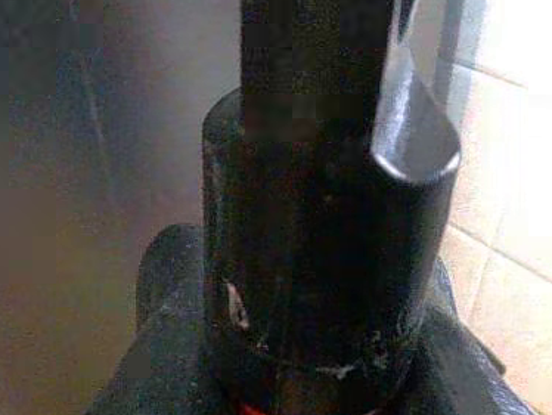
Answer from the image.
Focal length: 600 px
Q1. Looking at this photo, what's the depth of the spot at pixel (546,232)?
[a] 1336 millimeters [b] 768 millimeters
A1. b

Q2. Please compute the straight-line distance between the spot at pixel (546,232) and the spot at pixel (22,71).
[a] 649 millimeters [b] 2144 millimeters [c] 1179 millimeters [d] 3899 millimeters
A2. a

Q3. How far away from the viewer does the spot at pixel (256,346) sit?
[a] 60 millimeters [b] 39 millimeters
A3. a

